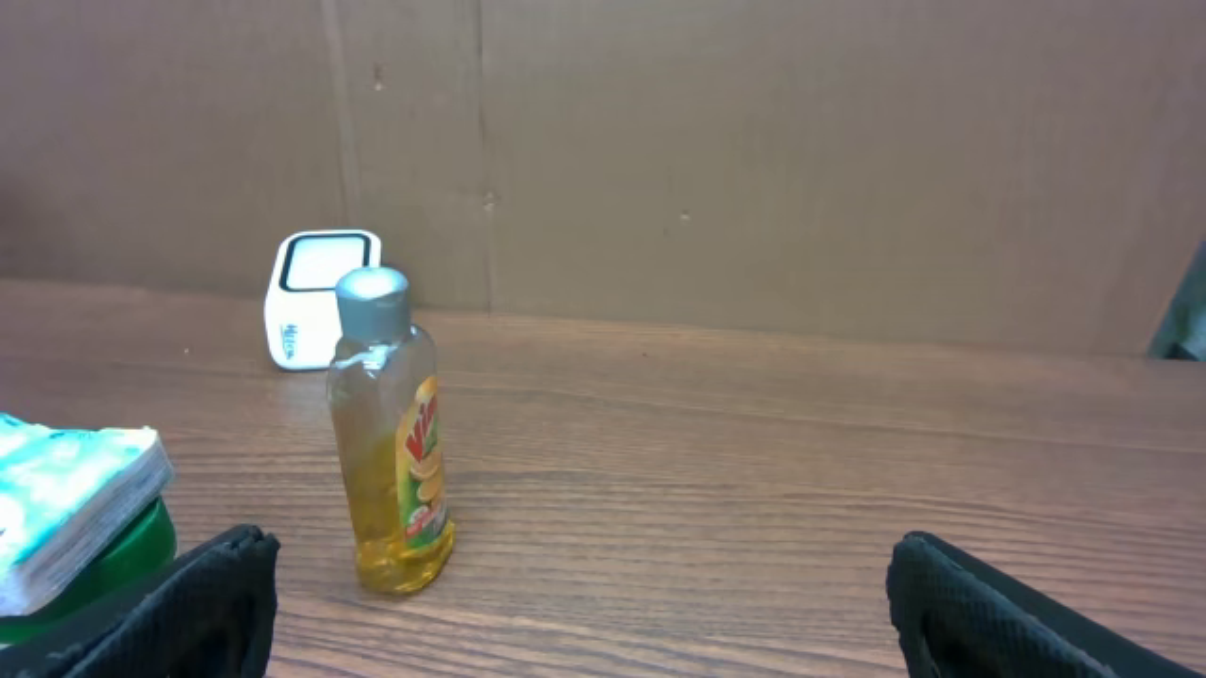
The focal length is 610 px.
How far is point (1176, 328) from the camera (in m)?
0.578
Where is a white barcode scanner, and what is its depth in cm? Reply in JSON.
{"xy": [321, 255], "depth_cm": 54.7}
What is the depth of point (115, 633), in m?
0.064
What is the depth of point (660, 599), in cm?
31.6
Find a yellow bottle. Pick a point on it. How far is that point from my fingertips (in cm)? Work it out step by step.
Where the fingertips would meet: pixel (595, 560), depth ≈ 9.5 cm
Yellow bottle: pixel (383, 388), depth ≈ 27.3 cm
Ahead = object depth − fingertip depth = 27.3 − 9.5 = 17.8 cm
Right of the fingertips ≈ -9.5 cm
Down from the fingertips ≈ -1.1 cm
Straight-line distance = √(ahead² + right² + down²) = √(17.8² + (-9.5)² + (-1.1)²) = 20.2 cm
